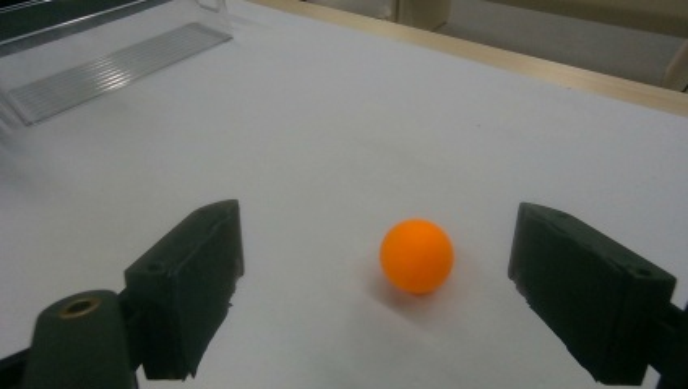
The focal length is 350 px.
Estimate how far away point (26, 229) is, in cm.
24.5
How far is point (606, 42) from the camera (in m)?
1.910
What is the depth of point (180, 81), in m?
0.392
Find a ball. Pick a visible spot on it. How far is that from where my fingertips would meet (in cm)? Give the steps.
Where the fingertips would meet: pixel (371, 214), depth: about 11.2 cm
Ball: pixel (417, 256), depth: about 18.5 cm
Forward = object depth - fingertip depth = 18.5 - 11.2 = 7.3 cm
Right of the fingertips: about 3.0 cm
Down from the fingertips: about 2.6 cm
Straight-line distance = sqrt(forward^2 + right^2 + down^2) = sqrt(7.3^2 + 3.0^2 + 2.6^2) = 8.3 cm
